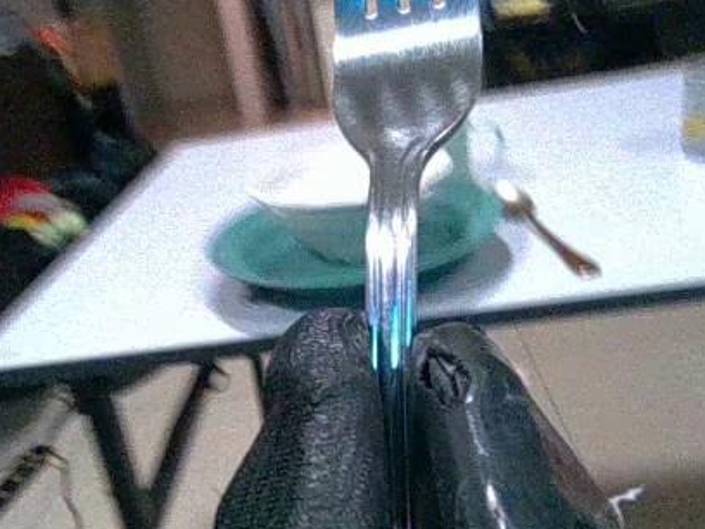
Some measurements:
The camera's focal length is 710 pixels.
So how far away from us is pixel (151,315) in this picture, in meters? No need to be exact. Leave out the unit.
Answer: 0.51
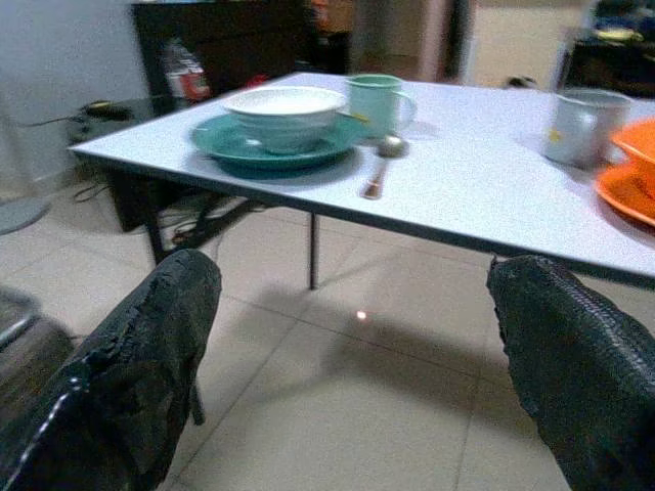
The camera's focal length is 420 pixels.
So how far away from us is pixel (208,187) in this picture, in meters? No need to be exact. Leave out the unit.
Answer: 0.50
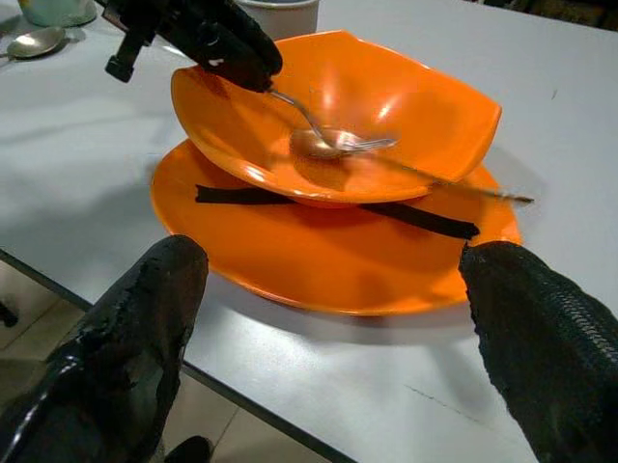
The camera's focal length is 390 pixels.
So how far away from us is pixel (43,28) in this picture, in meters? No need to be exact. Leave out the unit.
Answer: 0.42
